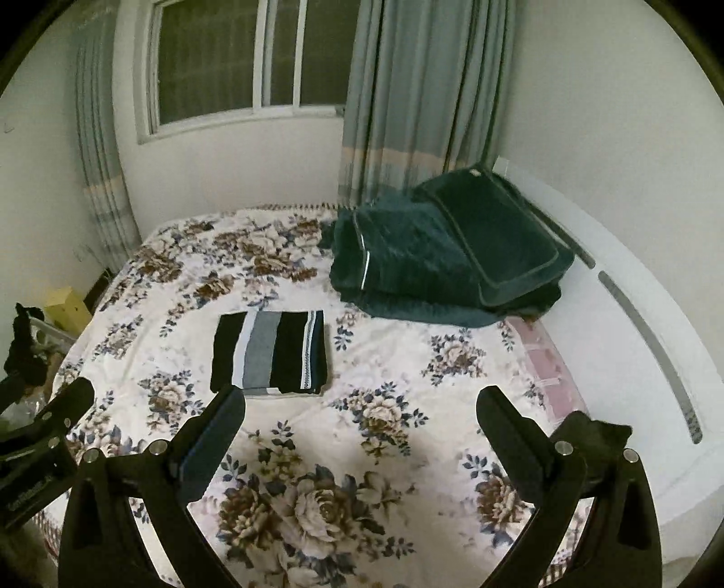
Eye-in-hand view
Prompt: distance from camera to the spot at (x=283, y=376)?
1) 272 mm
2) 57 mm
3) 596 mm
4) 125 mm
Response: 3)

Prompt: Distance between the spot at (x=169, y=404) and the spot at (x=490, y=82) please
1) 903 mm
2) 1362 mm
3) 3094 mm
4) 2052 mm
Response: 4)

Prompt: Could you check if the spot at (x=582, y=236) is closer to the camera than 400 mm?
1) Yes
2) No
Response: 2)

Prompt: Work out how much farther the spot at (x=269, y=257) lies from the camera than the spot at (x=169, y=404) does.
1) 970 mm
2) 478 mm
Response: 2)

